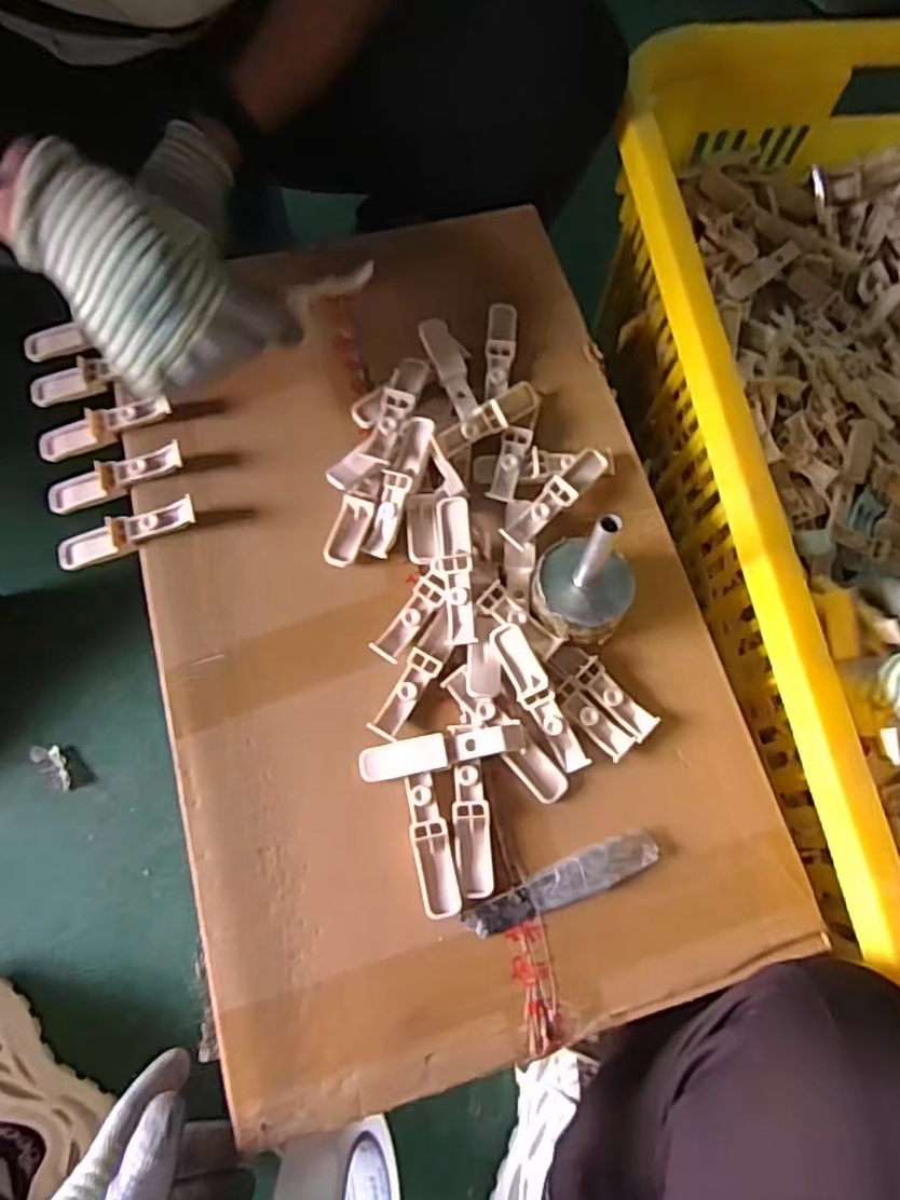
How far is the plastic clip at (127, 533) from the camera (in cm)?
48.5
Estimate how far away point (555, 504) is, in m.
0.49
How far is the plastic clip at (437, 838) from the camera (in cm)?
43.0
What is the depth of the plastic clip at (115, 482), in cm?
49.7
